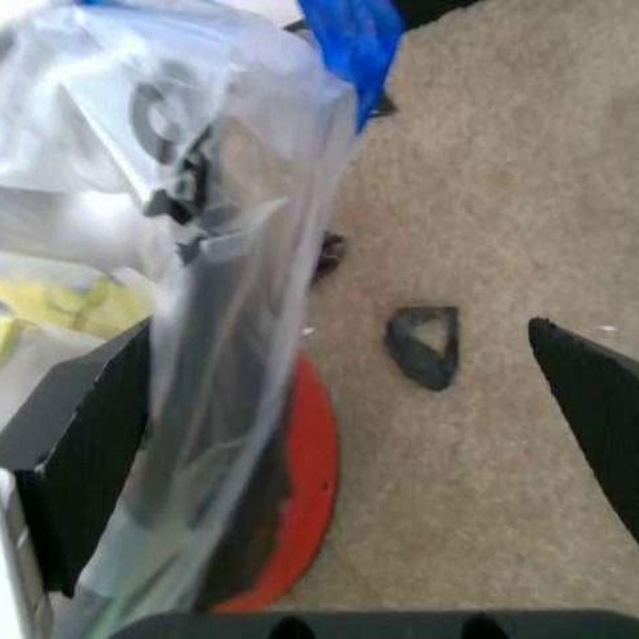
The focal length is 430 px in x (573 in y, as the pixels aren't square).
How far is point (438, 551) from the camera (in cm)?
31.8
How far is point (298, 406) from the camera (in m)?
0.376
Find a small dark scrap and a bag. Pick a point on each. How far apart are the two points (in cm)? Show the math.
Small dark scrap: pixel (424, 346), depth ≈ 37.0 cm
Bag: pixel (79, 200), depth ≈ 13.2 cm
Offset across the image ≈ 17.9 cm
Depth offset = 37.0 − 13.2 = 23.8 cm
Straight-line distance = √(offset across the image² + depth offset²) = √(17.9² + 23.8²) = 29.8 cm
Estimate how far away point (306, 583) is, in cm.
33.9
